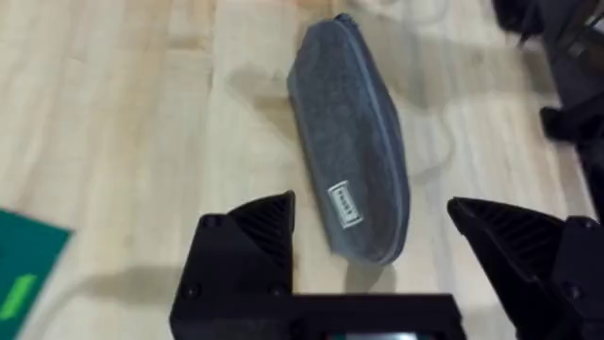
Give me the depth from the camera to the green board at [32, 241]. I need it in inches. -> 10.7 in.
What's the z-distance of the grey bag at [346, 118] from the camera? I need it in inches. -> 11.5 in.
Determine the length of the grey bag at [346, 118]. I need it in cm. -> 21.4 cm.
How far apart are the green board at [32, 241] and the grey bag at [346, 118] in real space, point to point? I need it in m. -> 0.271 m.
